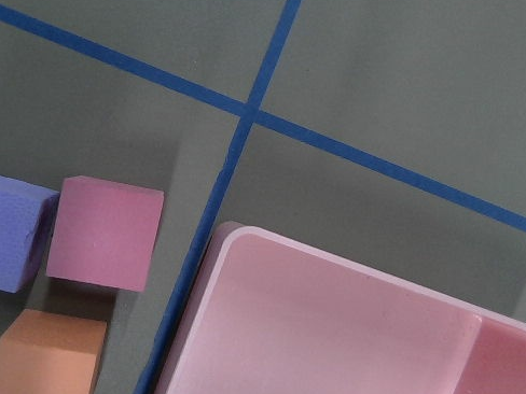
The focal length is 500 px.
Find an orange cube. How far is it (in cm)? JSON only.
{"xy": [49, 352], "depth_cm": 30.1}
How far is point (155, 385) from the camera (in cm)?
37.1
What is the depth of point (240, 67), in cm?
35.0
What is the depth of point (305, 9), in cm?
35.0
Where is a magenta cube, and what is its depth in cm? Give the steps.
Position in the image: (106, 224)
Edge pixels: (55, 223), (154, 243)
Size in pixels = sqrt((154 - 55)^2 + (243 - 223)^2) = 101 px
True size: about 6.0 cm
Depth = focal length * true size / size in pixels = 500 * 6.0 / 101 = 29.7 cm
